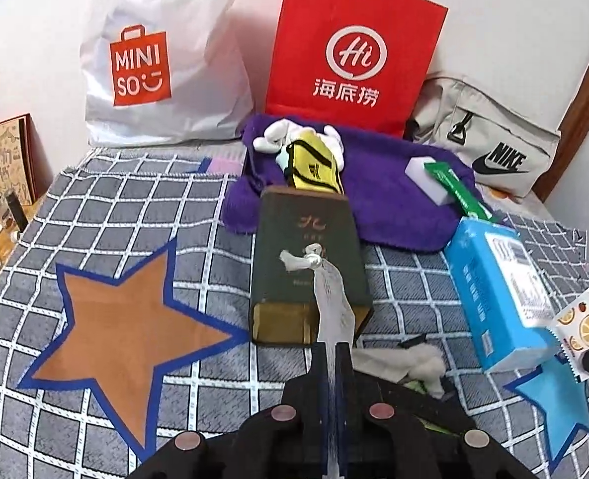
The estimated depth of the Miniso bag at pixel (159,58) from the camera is 0.29 m.
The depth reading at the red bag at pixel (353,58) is 0.38 m.
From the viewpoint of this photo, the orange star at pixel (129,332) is 0.21 m away.
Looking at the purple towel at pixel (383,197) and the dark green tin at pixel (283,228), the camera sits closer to the dark green tin.
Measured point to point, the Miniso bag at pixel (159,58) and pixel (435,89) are 0.42 m apart.
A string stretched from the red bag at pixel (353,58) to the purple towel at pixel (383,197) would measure 0.21 m.
